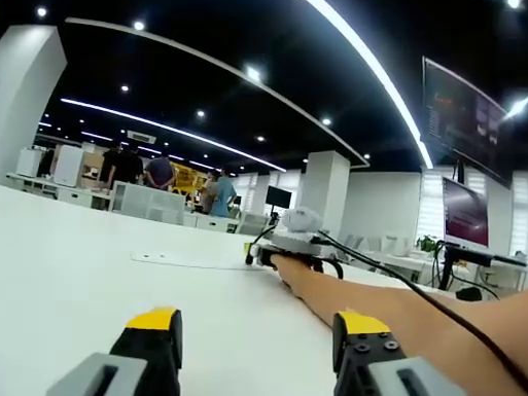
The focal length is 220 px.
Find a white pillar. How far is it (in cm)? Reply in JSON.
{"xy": [326, 173], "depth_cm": 424.7}
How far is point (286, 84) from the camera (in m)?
2.980
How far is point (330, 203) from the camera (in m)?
4.169
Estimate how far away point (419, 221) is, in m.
3.741
